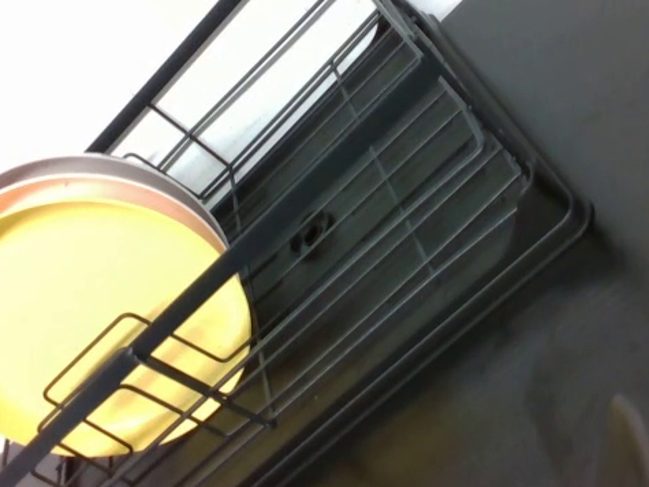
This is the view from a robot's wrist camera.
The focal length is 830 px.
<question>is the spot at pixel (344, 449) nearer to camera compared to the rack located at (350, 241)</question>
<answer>yes</answer>
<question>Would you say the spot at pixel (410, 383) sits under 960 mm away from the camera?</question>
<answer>yes</answer>
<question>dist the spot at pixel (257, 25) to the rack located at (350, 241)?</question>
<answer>243 mm</answer>
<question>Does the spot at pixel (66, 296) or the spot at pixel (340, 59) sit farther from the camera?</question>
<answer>the spot at pixel (340, 59)</answer>
